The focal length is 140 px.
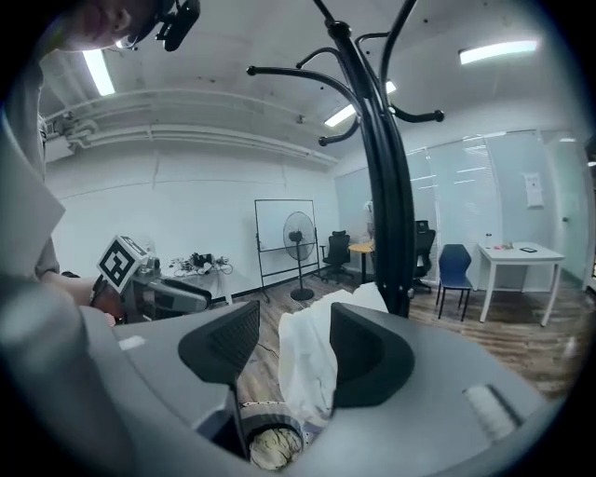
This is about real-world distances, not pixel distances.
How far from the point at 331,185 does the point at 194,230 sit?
3.384 m

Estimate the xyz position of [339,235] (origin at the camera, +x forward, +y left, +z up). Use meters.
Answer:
(3.385, -1.070, -0.012)

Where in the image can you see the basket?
(270, 445)

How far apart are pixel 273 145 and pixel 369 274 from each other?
10.888ft

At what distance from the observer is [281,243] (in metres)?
2.565

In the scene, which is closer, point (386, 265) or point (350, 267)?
point (386, 265)

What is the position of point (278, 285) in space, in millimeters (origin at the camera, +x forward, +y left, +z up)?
(2856, 360, -1070)

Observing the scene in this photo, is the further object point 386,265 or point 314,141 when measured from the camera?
point 314,141

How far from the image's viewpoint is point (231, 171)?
7.699 ft

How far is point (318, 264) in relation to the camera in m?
2.943

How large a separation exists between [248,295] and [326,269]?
2048 mm

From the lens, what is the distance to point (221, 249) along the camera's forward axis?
2252mm

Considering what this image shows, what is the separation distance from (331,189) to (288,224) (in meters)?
2.096

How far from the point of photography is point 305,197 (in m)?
3.254

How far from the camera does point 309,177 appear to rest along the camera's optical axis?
3.347m

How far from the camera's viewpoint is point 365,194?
9.379ft

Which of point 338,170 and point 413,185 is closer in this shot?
point 413,185

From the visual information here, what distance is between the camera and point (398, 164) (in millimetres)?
140
